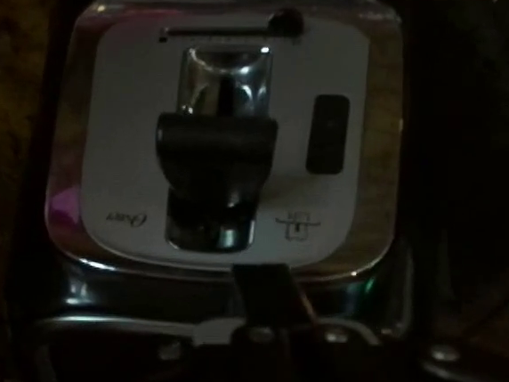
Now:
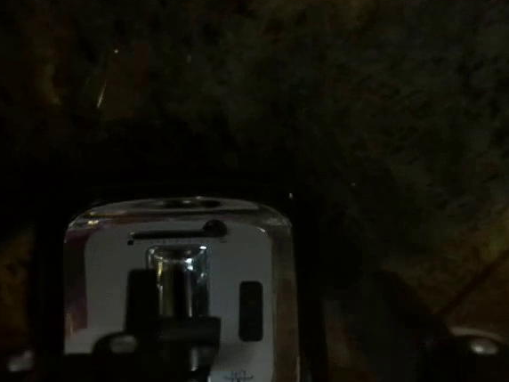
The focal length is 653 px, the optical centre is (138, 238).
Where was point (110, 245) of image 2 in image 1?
[134, 41]
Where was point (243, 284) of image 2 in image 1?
[320, 99]
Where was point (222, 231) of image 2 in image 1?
[296, 28]
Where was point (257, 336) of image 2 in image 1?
[334, 167]
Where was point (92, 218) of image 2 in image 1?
[112, 4]
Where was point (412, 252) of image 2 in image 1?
out of view
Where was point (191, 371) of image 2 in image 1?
[228, 209]
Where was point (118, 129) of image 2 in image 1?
out of view
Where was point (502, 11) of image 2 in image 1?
out of view
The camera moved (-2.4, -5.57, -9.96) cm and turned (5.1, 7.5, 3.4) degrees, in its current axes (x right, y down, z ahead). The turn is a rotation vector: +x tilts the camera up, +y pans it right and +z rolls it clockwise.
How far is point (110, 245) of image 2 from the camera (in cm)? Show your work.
Match in image 1: (134, 41)
Lens distortion: small
Without the rotation = (134, 41) rotated by (-5.1, -7.5, -3.4) degrees = (39, 104)
Disparity in y = 104 - 245 = -141 px
Pixels from centre = 104 - 238 = -134 px
Depth = (focal length * move down - pixels from centre * move ahead) / disparity = (653 * (-5.57) - (-134) * (-9.96)) / (-141) = (-3637.21 - 1334.64) / (-141) = -4971.85 / (-141) = 35.3 cm
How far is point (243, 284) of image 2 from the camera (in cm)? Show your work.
Match in image 1: (320, 99)
Lens distortion: small
Without the rotation = (320, 99) rotated by (-5.1, -7.5, -3.4) degrees = (222, 154)
Disparity in y = 154 - 284 = -130 px
Pixels from centre = 154 - 238 = -84 px
Depth = (focal length * move down - pixels from centre * move ahead) / disparity = (653 * (-5.57) - (-84) * (-9.96)) / (-130) = (-3637.21 - 836.64) / (-130) = -4473.85 / (-130) = 34.4 cm
